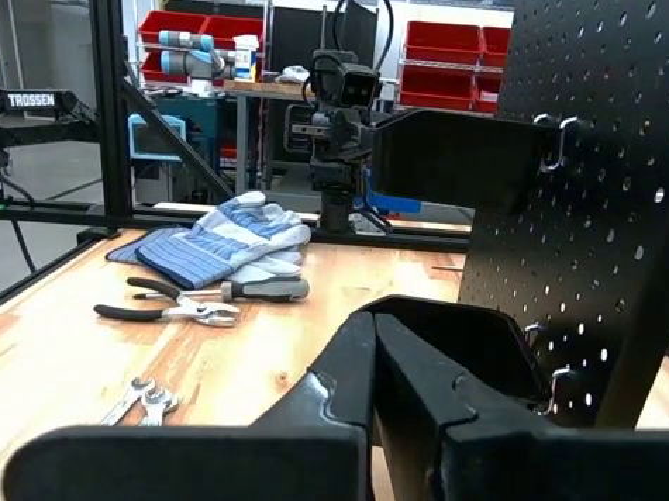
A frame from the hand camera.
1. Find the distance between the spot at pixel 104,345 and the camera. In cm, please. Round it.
43cm
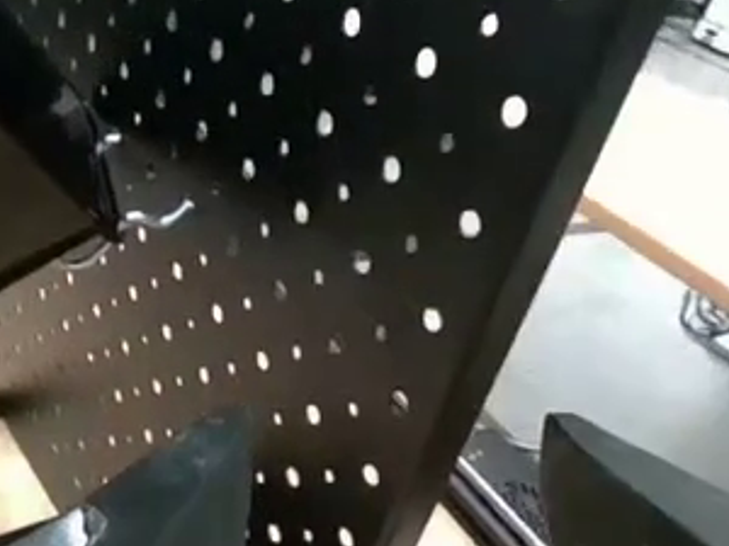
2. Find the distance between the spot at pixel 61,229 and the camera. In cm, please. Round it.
21cm
